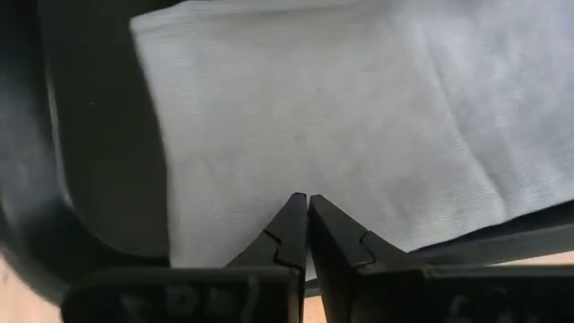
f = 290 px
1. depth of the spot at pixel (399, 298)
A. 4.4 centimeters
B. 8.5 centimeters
A
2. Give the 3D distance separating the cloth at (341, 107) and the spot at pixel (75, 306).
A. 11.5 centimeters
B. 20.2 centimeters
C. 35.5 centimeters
A
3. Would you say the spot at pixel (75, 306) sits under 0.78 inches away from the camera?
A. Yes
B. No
B
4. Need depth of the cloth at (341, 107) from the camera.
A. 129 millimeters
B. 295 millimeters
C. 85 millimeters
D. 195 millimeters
A
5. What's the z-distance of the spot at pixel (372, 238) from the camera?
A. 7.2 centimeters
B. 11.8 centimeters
A
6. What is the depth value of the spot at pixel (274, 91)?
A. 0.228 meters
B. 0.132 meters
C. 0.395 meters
B
